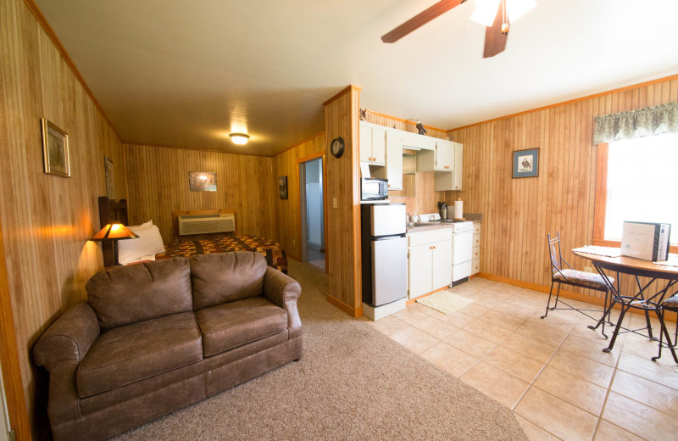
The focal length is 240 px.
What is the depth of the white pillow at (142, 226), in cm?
336.7
